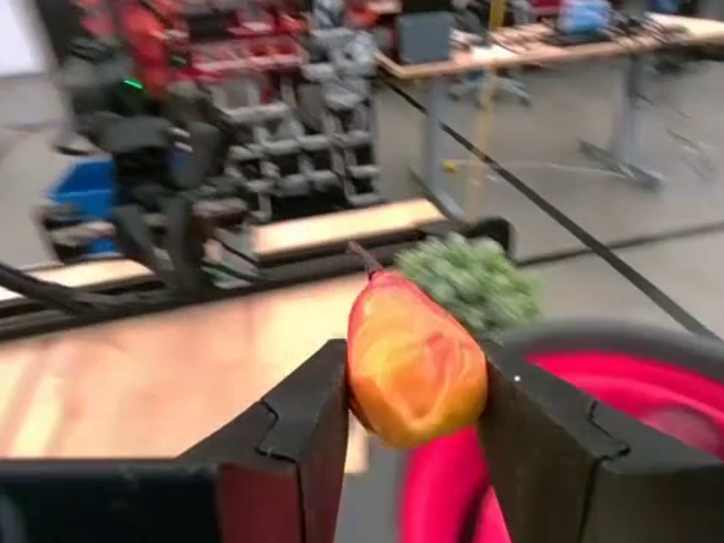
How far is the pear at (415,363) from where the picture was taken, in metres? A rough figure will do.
0.09
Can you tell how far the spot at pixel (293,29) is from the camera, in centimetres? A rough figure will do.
207
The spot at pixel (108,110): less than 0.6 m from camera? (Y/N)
Y
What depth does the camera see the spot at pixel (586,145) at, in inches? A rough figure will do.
129
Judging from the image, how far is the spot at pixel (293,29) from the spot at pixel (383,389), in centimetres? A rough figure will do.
226
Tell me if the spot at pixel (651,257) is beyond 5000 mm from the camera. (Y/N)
N
